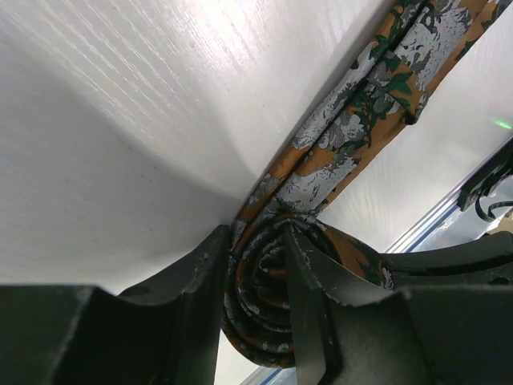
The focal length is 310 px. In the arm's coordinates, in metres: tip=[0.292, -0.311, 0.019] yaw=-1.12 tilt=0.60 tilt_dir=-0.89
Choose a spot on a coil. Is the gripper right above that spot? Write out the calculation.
Coil: pixel (260, 297)
Going straight down, the gripper lands at: (251, 227)
Gap right in the picture ≈ -0.009 m, after correcting for the viewing angle (in raw pixels, the point is right of the landing spot)
Gap up in the picture ≈ -0.027 m
Picture right, in the arm's axes = (cos(yaw), sin(yaw)) = (cos(-1.12), sin(-1.12)) = (0.436, -0.900)
Picture up, in the arm's axes = (-sin(yaw), cos(yaw)) = (0.900, 0.436)
Move = gap right × picture right + gap up × picture up = -0.009 × (0.436, -0.900) + (-0.027) × (0.900, 0.436) = (-0.028, -0.004) m
Goal = tip + move = (0.292, -0.311) + (-0.028, -0.004) = (0.264, -0.315) m
Length of the move = √((-0.028)² + (-0.004)²) = 0.028 m
Lined up (within 0.02 m)? 0.028 ≥ 0.02, so no
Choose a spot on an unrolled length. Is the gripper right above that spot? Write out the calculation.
Unrolled length: pixel (361, 105)
Going straight down, the gripper lands at: (251, 227)
Gap right in the picture ≈ 0.057 m
Gap up in the picture ≈ 0.048 m
Picture right, in the arm's axes = (cos(yaw), sin(yaw)) = (cos(-1.12), sin(-1.12)) = (0.436, -0.900)
Picture up, in the arm's axes = (-sin(yaw), cos(yaw)) = (0.900, 0.436)
Move = gap right × picture right + gap up × picture up = 0.057 × (0.436, -0.900) + 0.048 × (0.900, 0.436) = (0.068, -0.030) m
Goal = tip + move = (0.292, -0.311) + (0.068, -0.030) = (0.360, -0.341) m
Length of the move = √(0.068² + (-0.030)²) = 0.074 m
Lined up (within 0.02 m)? 0.074 ≥ 0.02, so no
